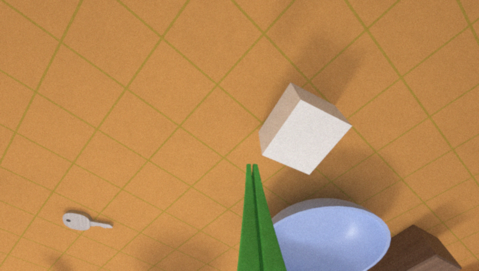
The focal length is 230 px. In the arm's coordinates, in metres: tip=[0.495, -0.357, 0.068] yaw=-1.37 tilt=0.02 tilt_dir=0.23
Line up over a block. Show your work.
Block: at (301, 130)
Going straight down, the gripper lands at: (247, 125)
Error right in the image ≈ 0.030 m
Error up in the image ≈ 0.013 m, ignoring height (the point only appears below the landing spot because of the viewpoint)
Image right, in the arm's axes = (cos(yaw), sin(yaw)) = (cos(-1.37), sin(-1.37)) = (0.199, -0.980)
Image up, in the arm's axes = (-sin(yaw), cos(yaw)) = (0.980, 0.199)
Move = error right · image right + error up · image up = 0.030 · (0.199, -0.980) + 0.013 · (0.980, 0.199) = (0.019, -0.027) m
New position = tip + move = (0.495, -0.357) + (0.019, -0.027) = (0.514, -0.384) m
Distance to move = √(0.019² + (-0.027)²) = 0.033 m
Lined up before the move (within 0.02 m)? 0.033 ≥ 0.02, so no
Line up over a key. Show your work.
Key: at (82, 221)
Going straight down, the gripper lands at: (247, 125)
Error right in the image ≈ -0.146 m
Error up in the image ≈ -0.102 m
Image right, in the arm's axes = (cos(yaw), sin(yaw)) = (cos(-1.37), sin(-1.37)) = (0.199, -0.980)
Image up, in the arm's axes = (-sin(yaw), cos(yaw)) = (0.980, 0.199)
Move = error right · image right + error up · image up = -0.146 · (0.199, -0.980) + (-0.102) · (0.980, 0.199) = (-0.129, 0.123) m
New position = tip + move = (0.495, -0.357) + (-0.129, 0.123) = (0.366, -0.234) m
Distance to move = √((-0.129)² + 0.123²) = 0.178 m
Lined up before the move (within 0.02 m)? 0.178 ≥ 0.02, so no
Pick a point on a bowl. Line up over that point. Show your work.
Bowl: at (330, 236)
Going straight down, the gripper lands at: (247, 125)
Error right in the image ≈ 0.087 m
Error up in the image ≈ -0.122 m
Image right, in the arm's axes = (cos(yaw), sin(yaw)) = (cos(-1.37), sin(-1.37)) = (0.199, -0.980)
Image up, in the arm's axes = (-sin(yaw), cos(yaw)) = (0.980, 0.199)
Move = error right · image right + error up · image up = 0.087 · (0.199, -0.980) + (-0.122) · (0.980, 0.199) = (-0.102, -0.110) m
New position = tip + move = (0.495, -0.357) + (-0.102, -0.110) = (0.393, -0.467) m
Distance to move = √((-0.102)² + (-0.110)²) = 0.150 m
Lined up before the move (within 0.02 m)? 0.150 ≥ 0.02, so no
